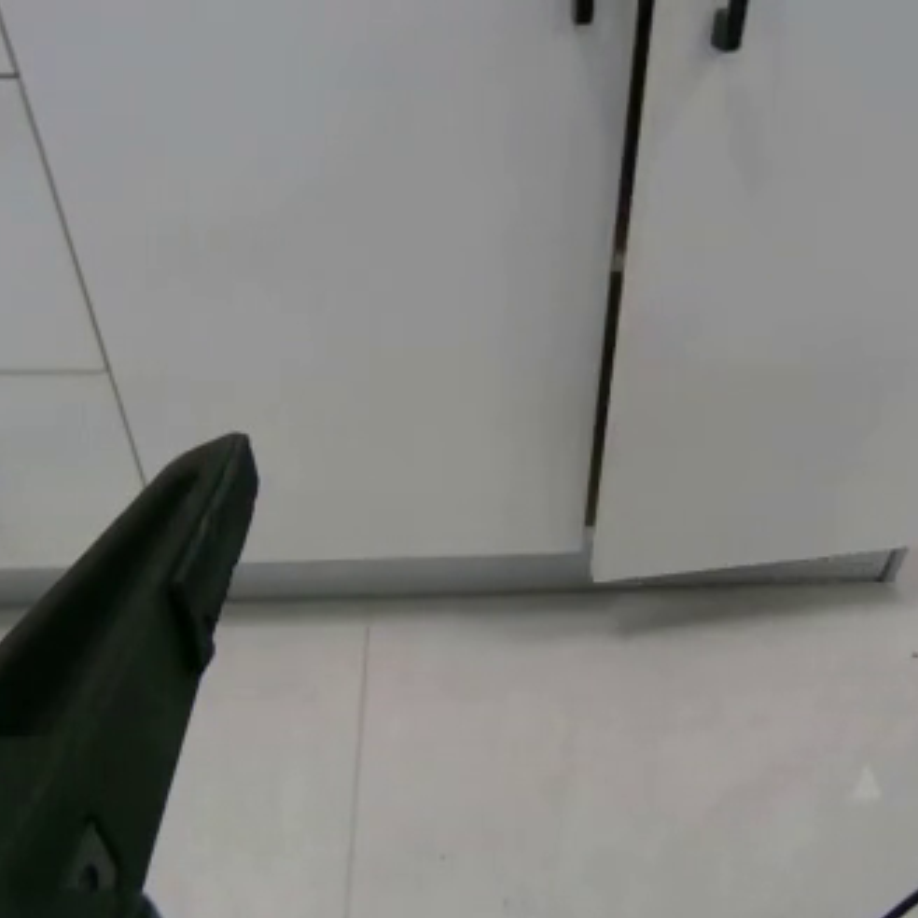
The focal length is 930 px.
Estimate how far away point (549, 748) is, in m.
0.834
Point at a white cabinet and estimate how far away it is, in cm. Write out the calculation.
Pixel: (354, 253)
Edge pixels: (88, 281), (605, 281)
Size in pixels = 605 - 88 = 517 px
Actual size ≈ 37.1 cm
Depth = focal length × actual size / size in pixels = 930 × 37.1 / 517 = 66.7 cm
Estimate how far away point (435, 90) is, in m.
0.588
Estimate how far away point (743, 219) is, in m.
0.655
